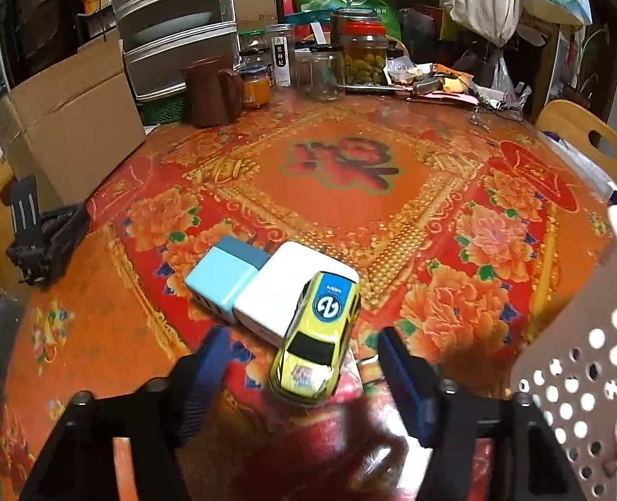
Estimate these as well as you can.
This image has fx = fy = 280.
**Question:** Please report the distance between the lens and point (x=110, y=68). Round it. Say it as you would aloud.
**Answer:** Twenty-eight centimetres

**Question:** depth from camera for point (x=369, y=30)
Round it. Say it as you would aloud.
**Answer:** Forty-two centimetres

**Question:** Guess how far point (x=369, y=411) is from the lens. Round it. Say it as you would aloud.
**Answer:** Fourteen centimetres

**Question:** what's the real distance point (x=268, y=449) to point (x=359, y=245)
Round it. Say it as you would aloud.
**Answer:** Sixteen centimetres

**Question:** what is distance of point (x=359, y=245) to the camera
Round it. Say it as you would aloud.
**Answer:** Twenty-two centimetres

**Question:** How far does point (x=401, y=115) lie from the point of view of this shot? Round it. Say it as you would aloud.
**Answer:** Forty-one centimetres

